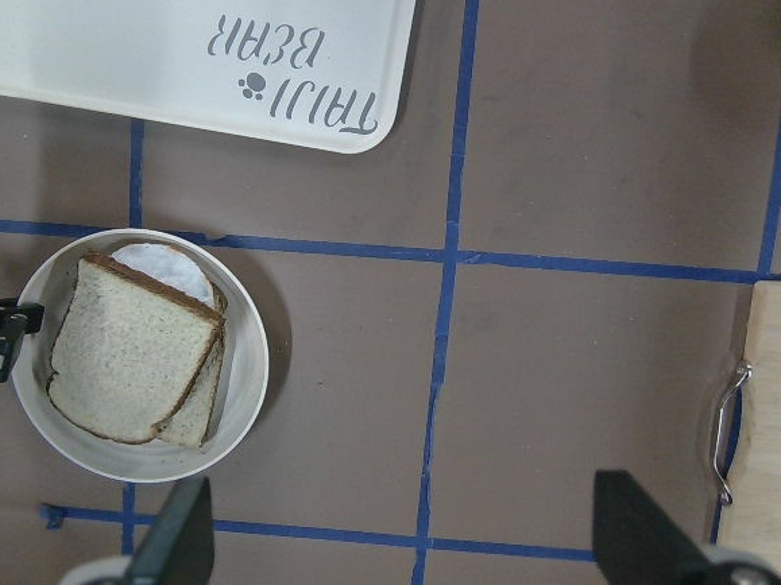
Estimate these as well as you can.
Does the bread at 135,341 appear on the right-hand side relative to the gripper? Answer in JSON.
=> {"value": false}
how far ahead along the gripper direction is the bread at 135,341
I need it in inches. Answer in JSON.
=> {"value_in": 11.6}
